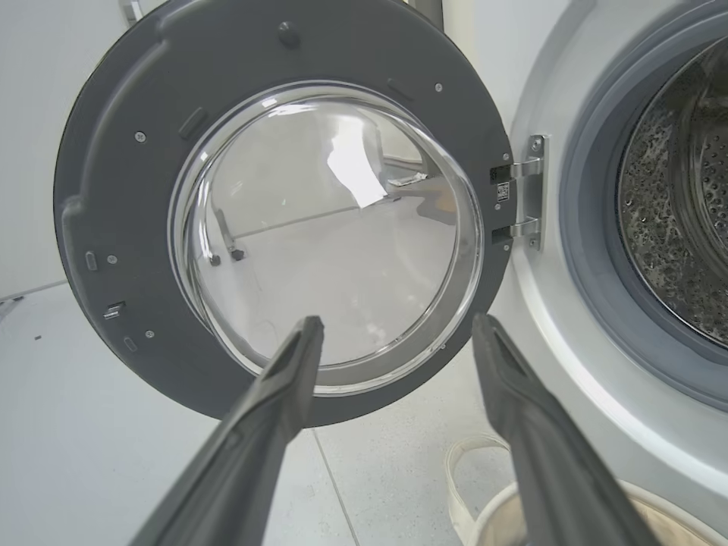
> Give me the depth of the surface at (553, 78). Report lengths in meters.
Looks like 0.374 m.
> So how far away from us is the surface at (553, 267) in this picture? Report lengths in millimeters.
449 mm, roughly.
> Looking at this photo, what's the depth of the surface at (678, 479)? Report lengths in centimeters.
That's 33.6 cm.
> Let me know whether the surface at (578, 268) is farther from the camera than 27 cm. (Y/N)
Y
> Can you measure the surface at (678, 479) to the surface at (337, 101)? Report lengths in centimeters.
About 49.6 cm apart.
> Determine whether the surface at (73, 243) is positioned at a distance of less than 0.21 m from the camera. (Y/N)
N
